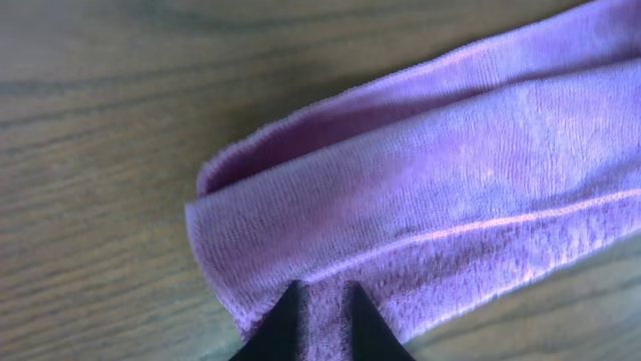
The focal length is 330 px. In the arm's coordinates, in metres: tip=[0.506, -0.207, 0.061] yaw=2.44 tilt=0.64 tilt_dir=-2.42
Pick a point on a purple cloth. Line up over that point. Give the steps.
Purple cloth: at (435, 187)
Spot straight below the gripper: (308, 277)
Offset right in the picture ≈ 0.061 m
Offset up in the picture ≈ 0.042 m
Picture right, in the arm's axes = (cos(yaw), sin(yaw)) = (cos(2.44), sin(2.44)) = (-0.764, 0.645)
Picture up, in the arm's axes = (-sin(yaw), cos(yaw)) = (-0.645, -0.764)
Move = offset right * picture right + offset up * picture up = 0.061 * (-0.764, 0.645) + 0.042 * (-0.645, -0.764) = (-0.074, 0.007) m
Target = tip + move = (0.506, -0.207) + (-0.074, 0.007) = (0.432, -0.200) m
Length of the move = sqrt((-0.074)^2 + 0.007^2) = 0.074 m
Lined up before moving (within 0.02 m)? 0.074 >= 0.02, so no
